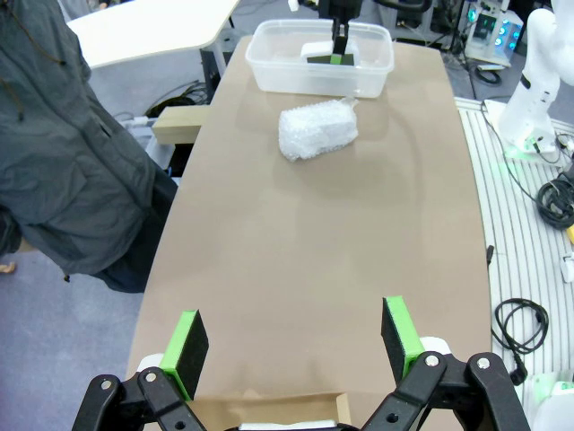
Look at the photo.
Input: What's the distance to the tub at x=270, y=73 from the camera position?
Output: 670 mm
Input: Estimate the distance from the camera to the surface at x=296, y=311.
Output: 502 mm
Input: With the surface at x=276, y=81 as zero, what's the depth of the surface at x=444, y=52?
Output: 1550 mm
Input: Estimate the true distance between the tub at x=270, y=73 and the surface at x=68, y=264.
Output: 622 mm
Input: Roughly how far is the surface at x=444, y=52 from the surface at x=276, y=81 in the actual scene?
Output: 2299 mm
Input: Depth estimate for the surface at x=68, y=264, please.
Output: 608 mm
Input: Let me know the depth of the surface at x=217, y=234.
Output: 573 mm
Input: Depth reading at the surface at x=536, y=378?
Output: 497 mm
